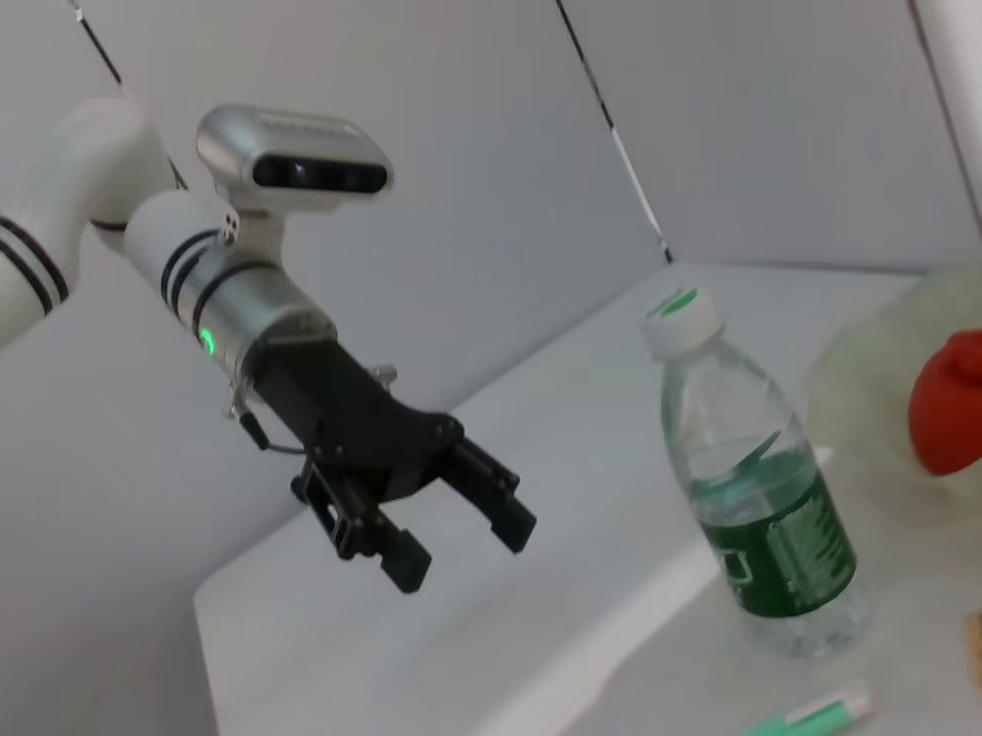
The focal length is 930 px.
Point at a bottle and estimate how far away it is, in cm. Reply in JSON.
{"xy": [741, 456], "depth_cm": 39.7}
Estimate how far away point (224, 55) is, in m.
0.824
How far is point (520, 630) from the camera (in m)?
0.558
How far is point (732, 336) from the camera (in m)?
0.771
